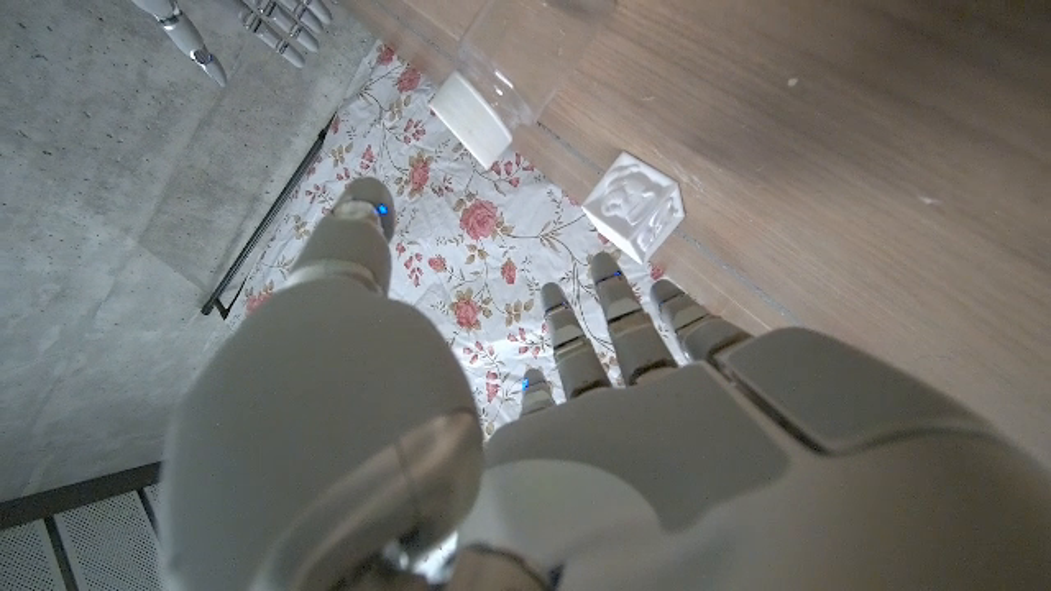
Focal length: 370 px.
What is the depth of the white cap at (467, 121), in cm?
14.5
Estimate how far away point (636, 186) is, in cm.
27.9
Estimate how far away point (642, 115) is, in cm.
22.1
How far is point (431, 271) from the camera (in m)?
0.789
